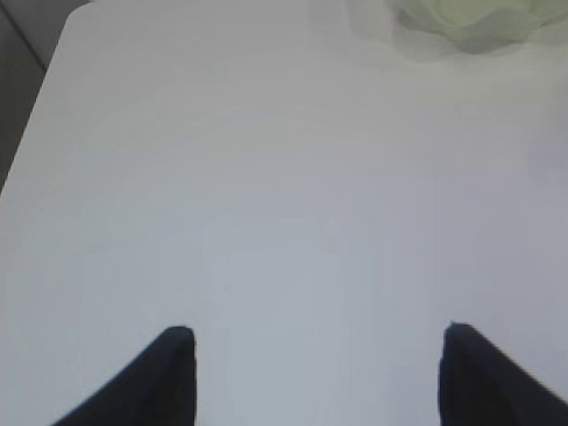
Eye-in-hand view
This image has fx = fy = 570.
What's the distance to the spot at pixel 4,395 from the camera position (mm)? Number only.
402
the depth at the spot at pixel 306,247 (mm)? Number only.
425
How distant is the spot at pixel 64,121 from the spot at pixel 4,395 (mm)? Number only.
275
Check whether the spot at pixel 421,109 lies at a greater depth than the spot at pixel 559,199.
Yes.
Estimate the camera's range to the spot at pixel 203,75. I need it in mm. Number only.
576
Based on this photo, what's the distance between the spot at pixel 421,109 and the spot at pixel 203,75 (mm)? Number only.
223
